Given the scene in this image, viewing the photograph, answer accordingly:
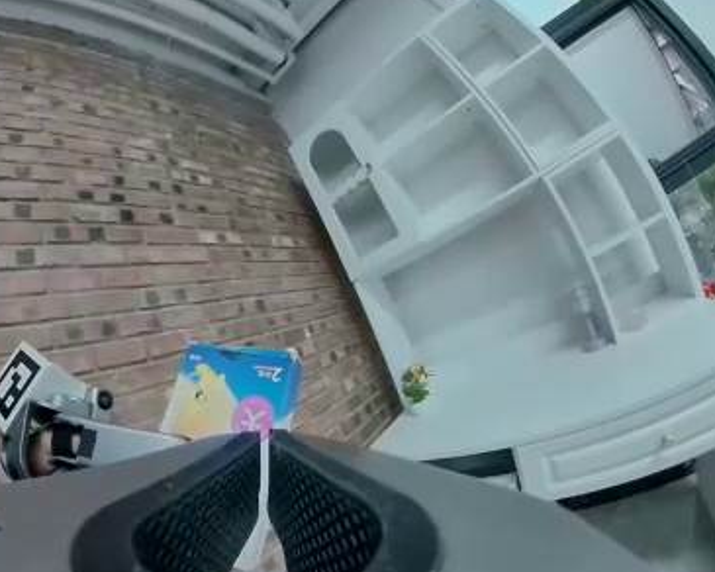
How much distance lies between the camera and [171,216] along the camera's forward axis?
711 millimetres

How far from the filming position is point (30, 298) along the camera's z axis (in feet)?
1.093

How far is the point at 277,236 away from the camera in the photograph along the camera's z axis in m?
1.101

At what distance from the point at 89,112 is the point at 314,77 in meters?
1.330

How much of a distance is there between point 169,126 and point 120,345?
0.846 metres

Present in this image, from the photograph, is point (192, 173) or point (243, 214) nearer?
point (192, 173)

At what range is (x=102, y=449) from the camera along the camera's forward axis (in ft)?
0.440

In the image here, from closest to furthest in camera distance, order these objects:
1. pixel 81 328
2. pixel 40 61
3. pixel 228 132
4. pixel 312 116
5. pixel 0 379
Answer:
pixel 0 379
pixel 81 328
pixel 40 61
pixel 228 132
pixel 312 116

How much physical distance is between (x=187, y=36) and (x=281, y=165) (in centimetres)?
78.6

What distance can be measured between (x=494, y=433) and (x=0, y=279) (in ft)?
3.560

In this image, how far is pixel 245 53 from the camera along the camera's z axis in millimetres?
1340

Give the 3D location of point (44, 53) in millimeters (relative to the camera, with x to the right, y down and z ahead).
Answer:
(-982, -839, 468)

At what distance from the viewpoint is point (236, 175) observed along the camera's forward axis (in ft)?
3.445

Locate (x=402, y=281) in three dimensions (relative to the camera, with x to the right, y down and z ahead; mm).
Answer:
(201, -21, 1365)

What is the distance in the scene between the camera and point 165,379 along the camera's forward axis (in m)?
0.527

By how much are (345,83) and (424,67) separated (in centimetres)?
55.3

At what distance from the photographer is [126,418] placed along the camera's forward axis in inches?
16.62

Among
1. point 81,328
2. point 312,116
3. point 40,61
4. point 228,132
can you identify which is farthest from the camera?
point 312,116

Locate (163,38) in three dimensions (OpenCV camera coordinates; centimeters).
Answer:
(-85.0, -126.1, 98.3)

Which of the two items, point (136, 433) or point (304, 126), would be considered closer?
point (136, 433)

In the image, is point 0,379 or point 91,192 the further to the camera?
point 91,192

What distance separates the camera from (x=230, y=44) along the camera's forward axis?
1.234 metres

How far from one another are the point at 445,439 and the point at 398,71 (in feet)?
4.135
